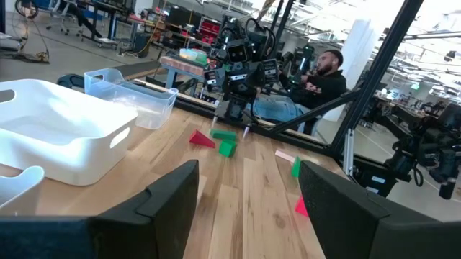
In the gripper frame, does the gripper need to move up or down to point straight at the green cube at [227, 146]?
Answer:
Down.
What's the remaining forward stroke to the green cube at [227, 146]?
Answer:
16.2 in.
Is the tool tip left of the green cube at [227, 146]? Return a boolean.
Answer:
False
